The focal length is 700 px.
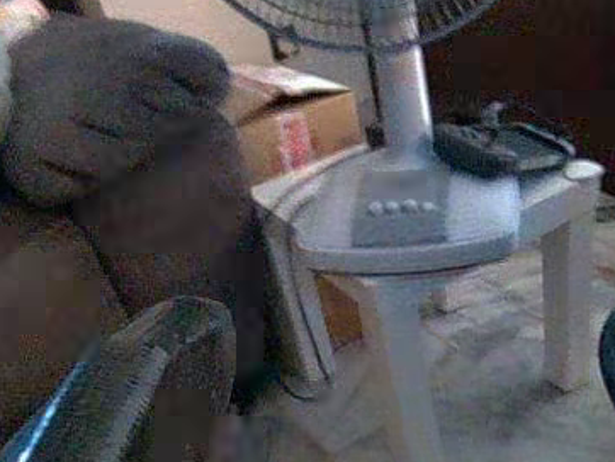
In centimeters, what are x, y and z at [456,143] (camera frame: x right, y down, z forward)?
(16.4, -9.7, 75.4)

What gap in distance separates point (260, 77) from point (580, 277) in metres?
0.55

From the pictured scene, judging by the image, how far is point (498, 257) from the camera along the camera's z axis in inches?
26.80

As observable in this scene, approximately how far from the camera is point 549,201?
0.79 metres

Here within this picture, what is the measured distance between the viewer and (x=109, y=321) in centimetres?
85.1

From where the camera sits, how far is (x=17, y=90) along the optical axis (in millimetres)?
847

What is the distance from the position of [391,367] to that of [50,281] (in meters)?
0.39

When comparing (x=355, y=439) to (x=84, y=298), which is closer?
(x=84, y=298)

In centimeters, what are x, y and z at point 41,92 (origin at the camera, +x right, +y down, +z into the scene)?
(-29.7, -15.5, 81.9)

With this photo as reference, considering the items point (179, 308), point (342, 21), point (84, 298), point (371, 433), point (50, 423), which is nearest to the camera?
point (50, 423)

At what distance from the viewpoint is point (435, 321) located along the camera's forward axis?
1163mm

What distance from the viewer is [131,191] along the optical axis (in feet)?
2.73

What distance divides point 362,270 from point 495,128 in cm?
26.6

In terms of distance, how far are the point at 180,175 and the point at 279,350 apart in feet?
1.11

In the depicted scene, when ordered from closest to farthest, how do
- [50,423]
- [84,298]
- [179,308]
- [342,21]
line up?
[50,423], [179,308], [342,21], [84,298]

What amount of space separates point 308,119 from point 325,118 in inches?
1.15

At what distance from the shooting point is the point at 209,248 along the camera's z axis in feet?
2.97

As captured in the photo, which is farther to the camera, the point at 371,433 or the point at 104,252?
the point at 371,433

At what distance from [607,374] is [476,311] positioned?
1.10 m

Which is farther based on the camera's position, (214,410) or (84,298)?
(84,298)

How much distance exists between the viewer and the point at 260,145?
990 millimetres

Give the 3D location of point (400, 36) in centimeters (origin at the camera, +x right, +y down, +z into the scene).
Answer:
(8.3, -17.3, 62.1)

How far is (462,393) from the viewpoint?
0.99 m
